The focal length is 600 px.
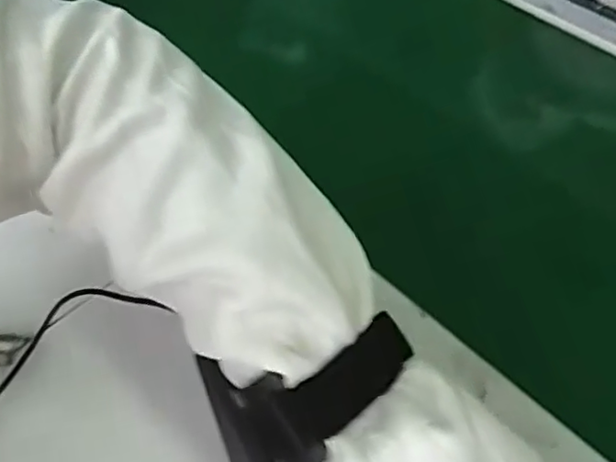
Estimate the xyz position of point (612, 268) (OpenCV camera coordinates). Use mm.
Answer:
(356, 37, 838)

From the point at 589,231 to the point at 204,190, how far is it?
0.717 metres

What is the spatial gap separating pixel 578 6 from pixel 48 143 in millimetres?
652

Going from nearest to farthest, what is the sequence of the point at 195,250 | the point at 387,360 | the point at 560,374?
the point at 195,250, the point at 387,360, the point at 560,374

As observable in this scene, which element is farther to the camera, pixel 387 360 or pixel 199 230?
pixel 387 360

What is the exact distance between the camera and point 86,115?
0.220 m

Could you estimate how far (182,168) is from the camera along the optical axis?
0.227m

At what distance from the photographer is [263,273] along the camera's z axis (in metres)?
0.220

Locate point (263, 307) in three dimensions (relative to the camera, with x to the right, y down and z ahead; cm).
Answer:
(-1.7, 2.6, 22.1)

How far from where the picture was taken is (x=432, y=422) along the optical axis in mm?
231

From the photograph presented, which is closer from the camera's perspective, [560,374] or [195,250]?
[195,250]

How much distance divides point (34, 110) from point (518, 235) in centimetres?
74.7

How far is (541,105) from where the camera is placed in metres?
0.753

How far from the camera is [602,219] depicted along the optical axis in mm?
833

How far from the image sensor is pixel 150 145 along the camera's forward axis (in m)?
0.225

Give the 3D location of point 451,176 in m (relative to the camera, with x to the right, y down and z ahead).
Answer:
(0.180, -0.077, 0.854)

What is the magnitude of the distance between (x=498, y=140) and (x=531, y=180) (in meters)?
0.070

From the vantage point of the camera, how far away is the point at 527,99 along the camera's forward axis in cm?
76.0

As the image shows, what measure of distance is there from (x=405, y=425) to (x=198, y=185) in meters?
0.110

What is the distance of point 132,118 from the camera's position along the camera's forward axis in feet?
0.732

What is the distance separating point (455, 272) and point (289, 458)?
696 mm

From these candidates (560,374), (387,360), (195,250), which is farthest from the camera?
(560,374)

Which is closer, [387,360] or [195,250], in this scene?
[195,250]
